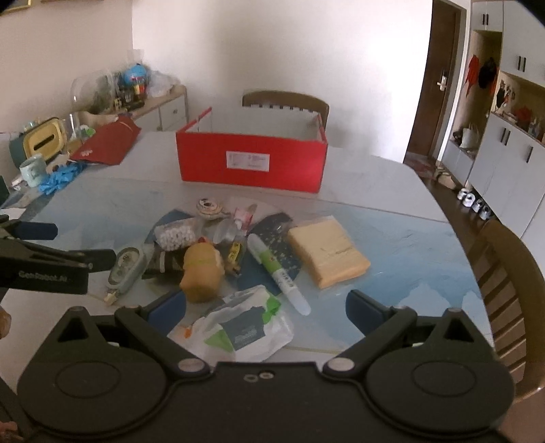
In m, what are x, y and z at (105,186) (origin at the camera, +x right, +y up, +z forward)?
(-0.366, 0.103, 0.481)

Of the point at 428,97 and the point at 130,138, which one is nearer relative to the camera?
the point at 130,138

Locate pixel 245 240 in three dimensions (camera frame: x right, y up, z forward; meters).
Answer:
(-0.032, -0.010, 0.364)

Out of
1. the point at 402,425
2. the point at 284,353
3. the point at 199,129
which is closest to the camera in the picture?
the point at 402,425

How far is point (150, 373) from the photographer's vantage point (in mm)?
49

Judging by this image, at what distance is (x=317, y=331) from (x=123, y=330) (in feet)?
0.766

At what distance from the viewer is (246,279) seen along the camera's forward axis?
0.319 meters

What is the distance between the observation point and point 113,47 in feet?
2.865

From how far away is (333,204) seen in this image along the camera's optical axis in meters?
0.454

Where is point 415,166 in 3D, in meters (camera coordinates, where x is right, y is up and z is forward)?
(1.638, 0.734, 2.396)

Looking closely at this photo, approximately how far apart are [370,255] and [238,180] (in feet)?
0.910

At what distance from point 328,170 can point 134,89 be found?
44.88 inches

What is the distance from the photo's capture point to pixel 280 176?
1.515ft

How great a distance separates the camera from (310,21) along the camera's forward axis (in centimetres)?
89.3

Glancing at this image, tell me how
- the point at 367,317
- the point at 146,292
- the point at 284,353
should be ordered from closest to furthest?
the point at 367,317 → the point at 284,353 → the point at 146,292

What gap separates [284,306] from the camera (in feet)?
0.955

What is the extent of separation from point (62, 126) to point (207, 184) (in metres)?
0.617

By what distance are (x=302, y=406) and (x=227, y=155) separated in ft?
1.464

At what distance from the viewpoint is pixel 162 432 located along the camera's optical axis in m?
0.033

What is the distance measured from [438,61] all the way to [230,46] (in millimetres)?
2451

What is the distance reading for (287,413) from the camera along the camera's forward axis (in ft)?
0.136

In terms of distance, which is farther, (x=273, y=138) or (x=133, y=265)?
(x=273, y=138)

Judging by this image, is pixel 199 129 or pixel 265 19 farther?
pixel 265 19
